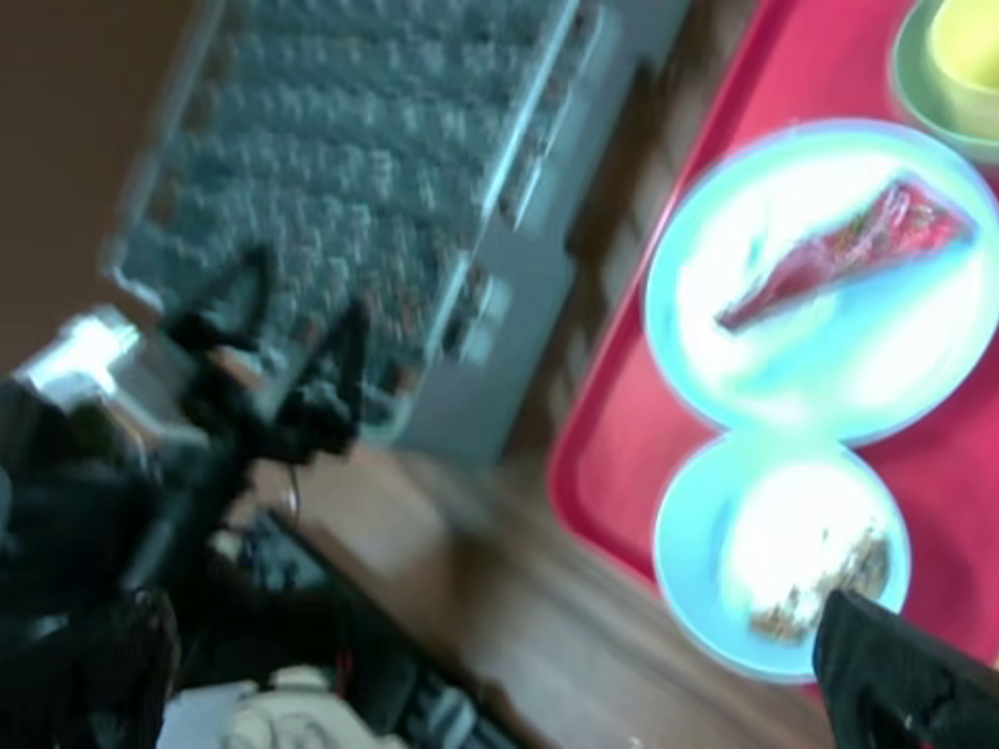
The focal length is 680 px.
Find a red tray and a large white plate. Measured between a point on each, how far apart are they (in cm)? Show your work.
Red tray: pixel (981, 469), depth: about 32.7 cm
Large white plate: pixel (837, 371), depth: about 37.0 cm
Offset in the image plane: about 6.8 cm
Depth offset = 37.0 - 32.7 = 4.3 cm
Distance = sqrt(offset in the image plane^2 + depth offset^2) = sqrt(6.8^2 + 4.3^2) = 8.0 cm
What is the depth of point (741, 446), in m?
0.38
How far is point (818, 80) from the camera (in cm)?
41.1
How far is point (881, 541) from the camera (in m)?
0.33
